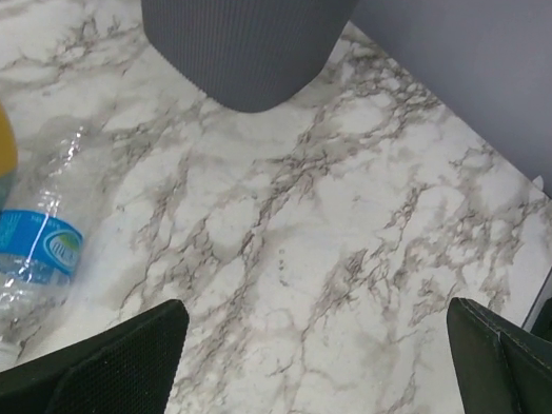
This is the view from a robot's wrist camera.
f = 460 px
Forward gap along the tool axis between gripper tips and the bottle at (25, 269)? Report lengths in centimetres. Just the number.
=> 13.3
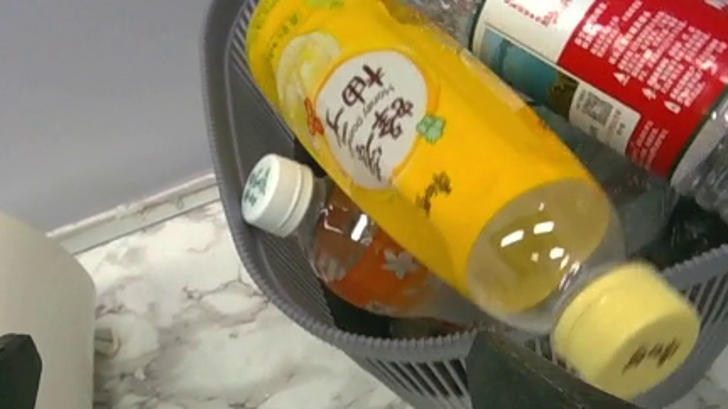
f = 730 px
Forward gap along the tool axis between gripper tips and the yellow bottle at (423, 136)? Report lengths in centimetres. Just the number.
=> 8.4
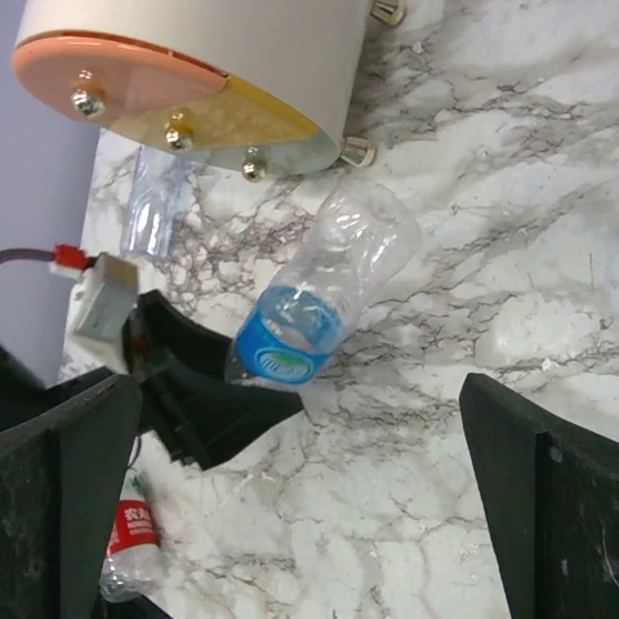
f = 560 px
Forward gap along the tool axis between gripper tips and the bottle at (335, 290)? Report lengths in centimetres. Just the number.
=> 15.0
